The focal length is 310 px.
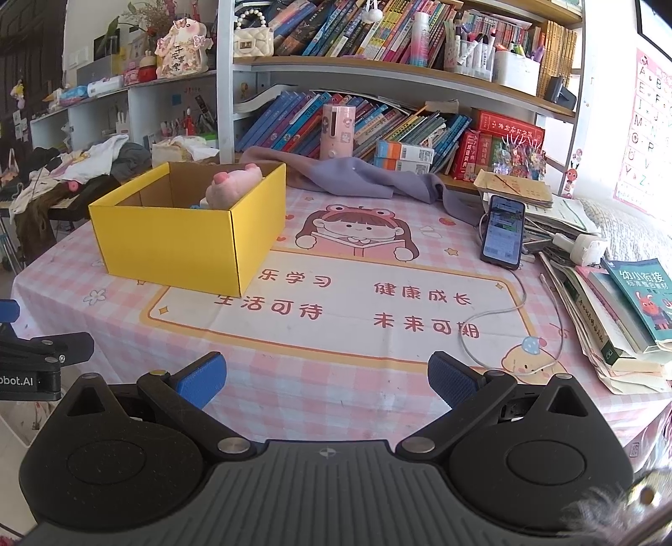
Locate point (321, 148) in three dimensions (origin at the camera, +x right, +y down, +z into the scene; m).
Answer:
(-0.010, -0.338, 0.764)

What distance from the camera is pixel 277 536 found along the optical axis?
1.27 inches

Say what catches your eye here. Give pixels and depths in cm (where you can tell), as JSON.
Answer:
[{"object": "white cable", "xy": [496, 312]}, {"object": "phone", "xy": [503, 231], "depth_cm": 50.8}, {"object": "purple cloth", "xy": [361, 177], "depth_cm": 69.0}]

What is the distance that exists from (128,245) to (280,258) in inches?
8.83

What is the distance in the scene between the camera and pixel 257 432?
368mm

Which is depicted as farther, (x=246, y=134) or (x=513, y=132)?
(x=246, y=134)

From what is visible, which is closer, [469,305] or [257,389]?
[257,389]

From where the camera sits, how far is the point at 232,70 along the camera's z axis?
66.0cm

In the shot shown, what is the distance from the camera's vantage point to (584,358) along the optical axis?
0.311 metres

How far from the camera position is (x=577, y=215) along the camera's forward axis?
52.7 centimetres

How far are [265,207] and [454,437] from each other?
40.9cm

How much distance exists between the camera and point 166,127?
914 millimetres

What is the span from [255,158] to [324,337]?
21.48 inches

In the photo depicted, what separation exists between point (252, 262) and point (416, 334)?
0.742 feet

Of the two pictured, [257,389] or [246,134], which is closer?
[257,389]

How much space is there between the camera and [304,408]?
1.018 ft

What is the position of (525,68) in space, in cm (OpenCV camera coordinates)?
(47.7, -50.4, 50.3)

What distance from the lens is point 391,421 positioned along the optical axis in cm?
29.5
